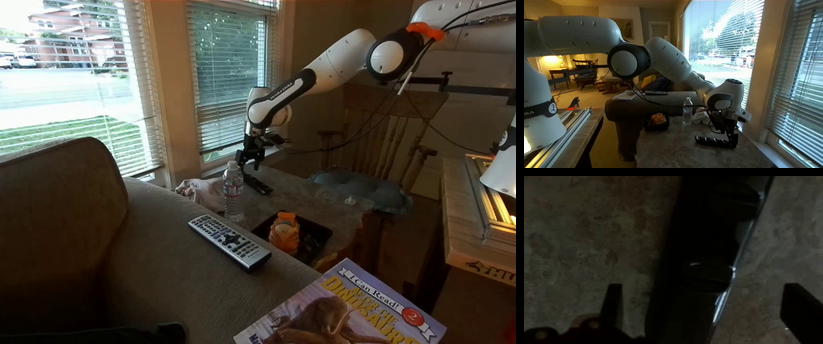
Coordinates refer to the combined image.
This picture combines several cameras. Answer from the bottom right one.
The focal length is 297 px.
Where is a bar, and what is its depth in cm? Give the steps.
Position in the image: (707, 233)
Endpoints: (675, 209), (749, 237)
Size in the image = √((749 − 675)² + (237 − 209)²) = 79 px
Actual size ≈ 4.4 cm
Distance = focal length × actual size / size in the image = 297 × 4.4 / 79 = 16.5 cm
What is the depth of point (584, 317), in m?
0.201
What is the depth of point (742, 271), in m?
0.205
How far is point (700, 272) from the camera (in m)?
0.175
